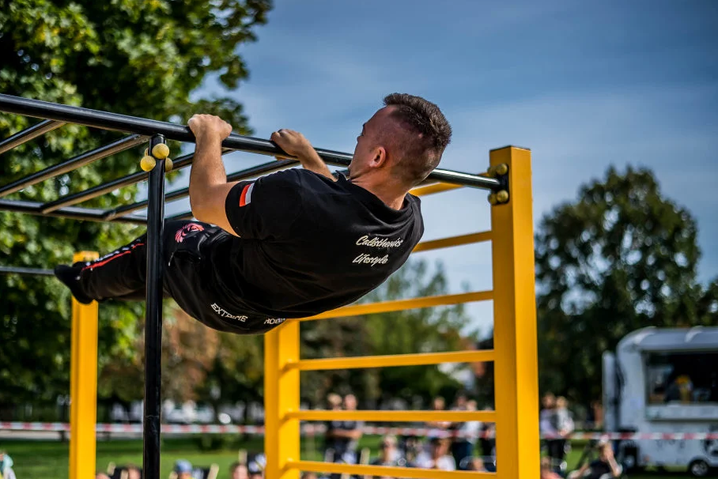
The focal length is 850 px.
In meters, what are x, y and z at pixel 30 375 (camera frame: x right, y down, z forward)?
(-3.57, 1.48, 9.20)

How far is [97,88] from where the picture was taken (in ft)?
26.8

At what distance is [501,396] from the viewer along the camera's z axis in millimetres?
3034

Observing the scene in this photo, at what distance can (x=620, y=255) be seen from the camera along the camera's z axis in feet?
120

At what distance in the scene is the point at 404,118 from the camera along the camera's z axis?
7.90ft

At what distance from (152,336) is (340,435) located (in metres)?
12.5

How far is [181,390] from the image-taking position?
1028 inches

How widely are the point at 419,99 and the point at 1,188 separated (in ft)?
5.14

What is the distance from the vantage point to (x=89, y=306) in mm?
4382

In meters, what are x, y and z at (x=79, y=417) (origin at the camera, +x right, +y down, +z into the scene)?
(-1.40, 0.90, 4.25)

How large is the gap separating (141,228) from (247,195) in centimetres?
650

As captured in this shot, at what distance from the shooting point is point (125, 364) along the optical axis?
18543 mm

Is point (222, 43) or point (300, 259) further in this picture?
point (222, 43)

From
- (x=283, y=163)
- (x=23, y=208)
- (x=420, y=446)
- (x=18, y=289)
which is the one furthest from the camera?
(x=420, y=446)

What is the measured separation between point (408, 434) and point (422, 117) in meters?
15.4

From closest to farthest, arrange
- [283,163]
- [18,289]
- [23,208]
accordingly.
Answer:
[283,163] → [23,208] → [18,289]

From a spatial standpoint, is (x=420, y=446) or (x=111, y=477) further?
(x=420, y=446)

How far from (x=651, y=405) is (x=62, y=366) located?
13387 mm

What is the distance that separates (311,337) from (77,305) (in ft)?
99.2

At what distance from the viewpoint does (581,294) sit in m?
36.6

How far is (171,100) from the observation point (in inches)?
329

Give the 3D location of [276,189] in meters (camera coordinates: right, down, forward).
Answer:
(-0.22, -0.13, 2.23)

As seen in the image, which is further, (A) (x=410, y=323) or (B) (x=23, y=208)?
(A) (x=410, y=323)
